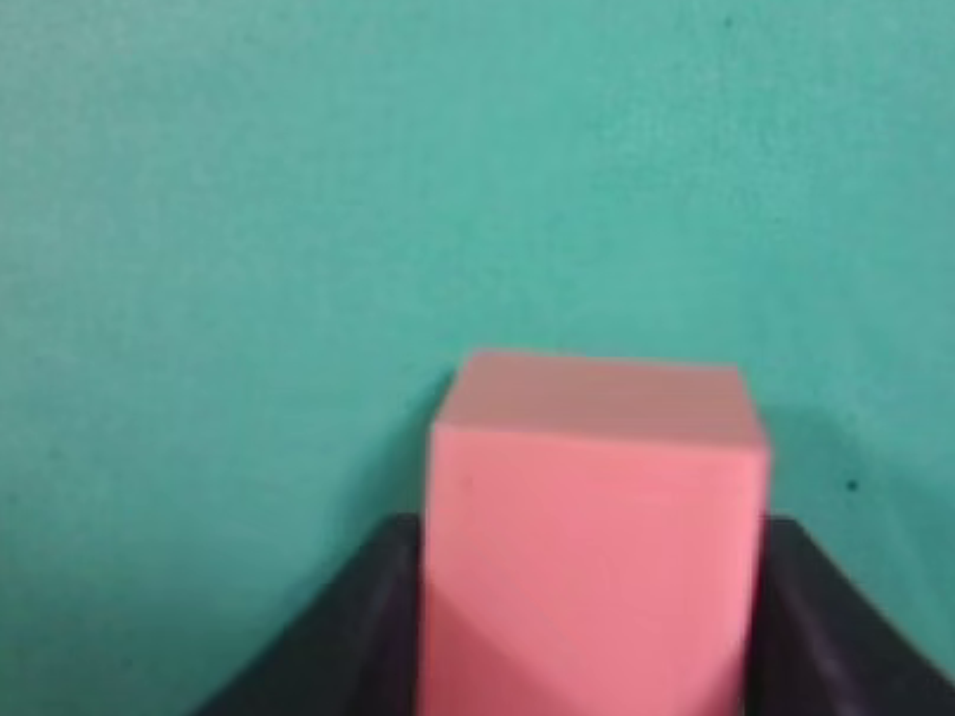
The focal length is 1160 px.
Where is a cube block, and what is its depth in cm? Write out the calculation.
Location: (594, 506)
Edges: (425, 543), (755, 567)
Size in pixels = √((755 - 425)² + (567 - 543)²) = 331 px
Real size ≈ 3.1 cm
Depth = focal length × real size / size in pixels = 1160 × 3.1 / 331 = 10.9 cm
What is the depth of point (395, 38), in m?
0.146
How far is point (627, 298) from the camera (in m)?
0.150
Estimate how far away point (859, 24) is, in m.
0.149
